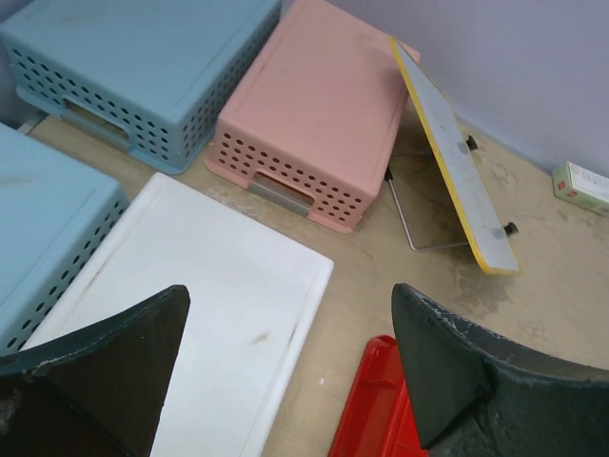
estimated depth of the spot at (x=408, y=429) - 326 mm
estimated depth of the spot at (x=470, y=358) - 81 mm
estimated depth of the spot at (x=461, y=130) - 617 mm
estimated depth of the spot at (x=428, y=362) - 107 mm
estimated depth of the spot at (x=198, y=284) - 312 mm
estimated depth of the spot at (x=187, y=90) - 383 mm
